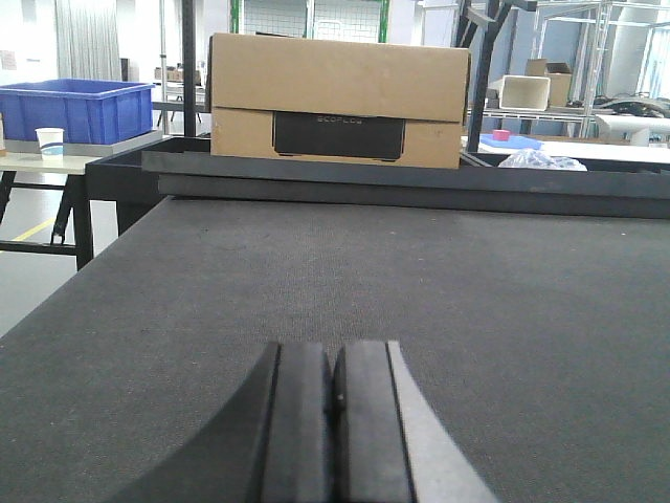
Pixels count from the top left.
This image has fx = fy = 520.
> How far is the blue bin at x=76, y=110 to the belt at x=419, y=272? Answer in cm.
118.8cm
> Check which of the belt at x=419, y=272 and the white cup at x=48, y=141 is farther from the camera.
The white cup
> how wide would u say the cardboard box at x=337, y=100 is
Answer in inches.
8.1in
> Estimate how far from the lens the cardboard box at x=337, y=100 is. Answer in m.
0.918m
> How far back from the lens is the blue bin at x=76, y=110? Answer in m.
1.435m
